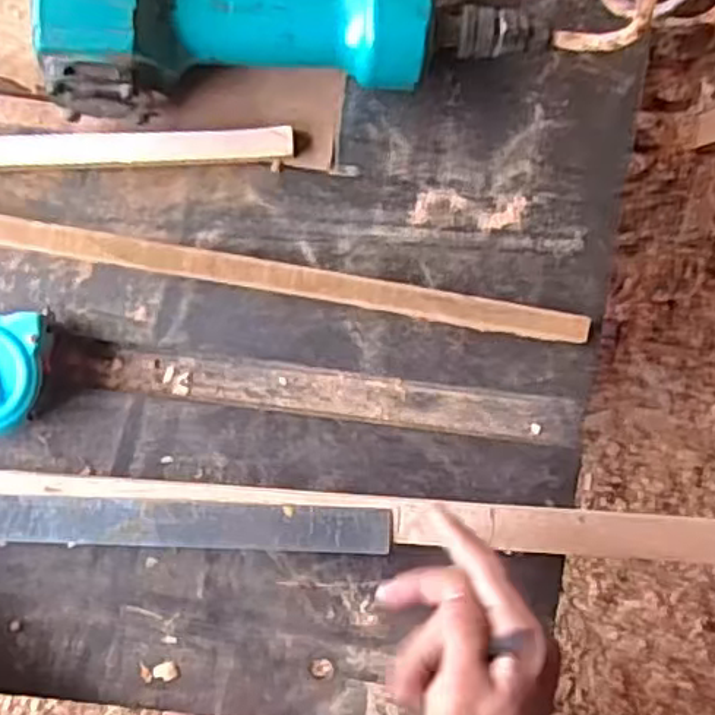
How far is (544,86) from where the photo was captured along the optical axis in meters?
0.513

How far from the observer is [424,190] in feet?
1.669

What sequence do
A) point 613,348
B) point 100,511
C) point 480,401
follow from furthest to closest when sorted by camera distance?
point 613,348 > point 480,401 > point 100,511

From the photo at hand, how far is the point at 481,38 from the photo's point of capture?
47.8 centimetres

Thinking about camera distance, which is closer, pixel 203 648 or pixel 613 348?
pixel 203 648

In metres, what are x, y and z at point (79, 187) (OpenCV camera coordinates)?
(-0.155, -0.091, 0.492)

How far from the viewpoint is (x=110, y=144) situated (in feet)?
1.619

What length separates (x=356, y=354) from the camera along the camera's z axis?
0.499 metres

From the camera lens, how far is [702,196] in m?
1.240

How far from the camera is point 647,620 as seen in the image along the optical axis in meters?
1.192

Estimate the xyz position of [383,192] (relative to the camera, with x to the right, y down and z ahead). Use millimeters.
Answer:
(14, -90, 505)

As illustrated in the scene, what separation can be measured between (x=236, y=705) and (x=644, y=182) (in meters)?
0.984

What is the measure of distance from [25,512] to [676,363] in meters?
0.987

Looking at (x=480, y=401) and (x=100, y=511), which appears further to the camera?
(x=480, y=401)

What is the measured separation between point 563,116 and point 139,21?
23.5 cm

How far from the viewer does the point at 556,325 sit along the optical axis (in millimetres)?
506

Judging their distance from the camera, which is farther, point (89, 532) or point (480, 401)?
point (480, 401)

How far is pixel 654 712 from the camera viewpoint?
1.167 m

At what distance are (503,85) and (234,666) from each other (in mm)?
367

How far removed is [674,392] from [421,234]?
0.835m

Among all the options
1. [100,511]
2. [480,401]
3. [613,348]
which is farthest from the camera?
[613,348]

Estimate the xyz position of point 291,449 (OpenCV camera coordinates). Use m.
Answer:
(-0.039, 0.055, 0.495)

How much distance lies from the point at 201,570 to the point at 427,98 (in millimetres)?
299
